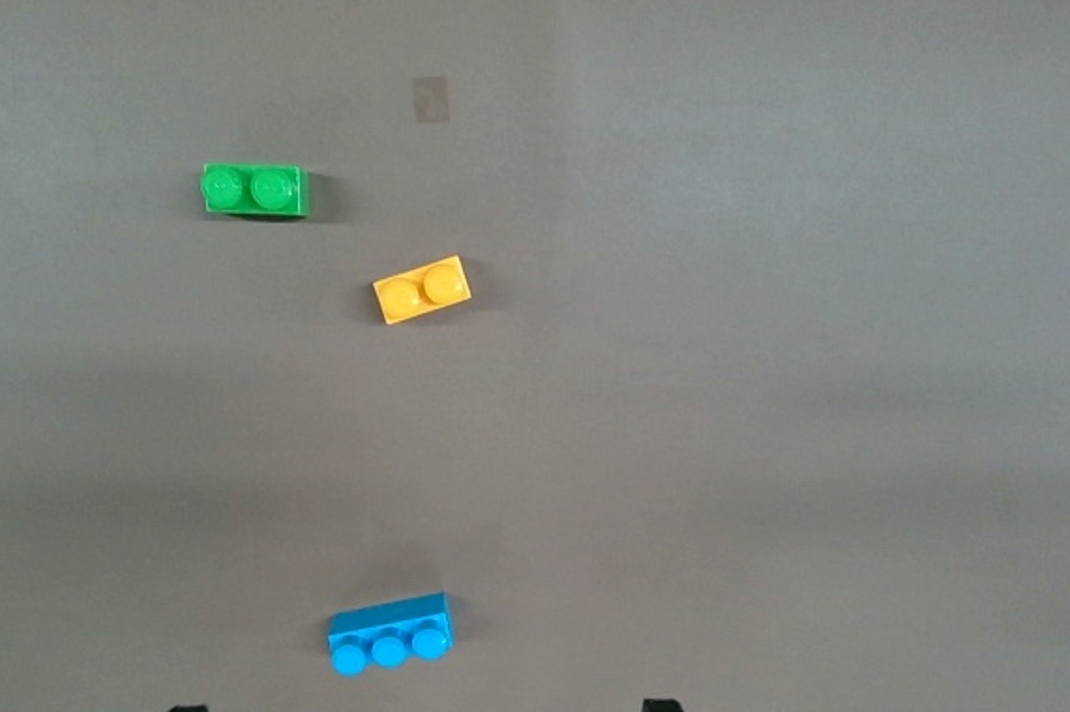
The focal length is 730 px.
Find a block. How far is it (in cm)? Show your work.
Location: (381, 634)
Edges: (331, 647), (452, 623)
Apparent size = sqrt((452 - 331)^2 + (647 - 623)^2) = 123 px
Actual size ≈ 9.5 cm
Depth = focal length * actual size / apparent size = 730 * 9.5 / 123 = 56.4 cm
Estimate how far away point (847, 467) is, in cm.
59.6
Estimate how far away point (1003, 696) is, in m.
0.66
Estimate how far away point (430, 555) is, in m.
0.60
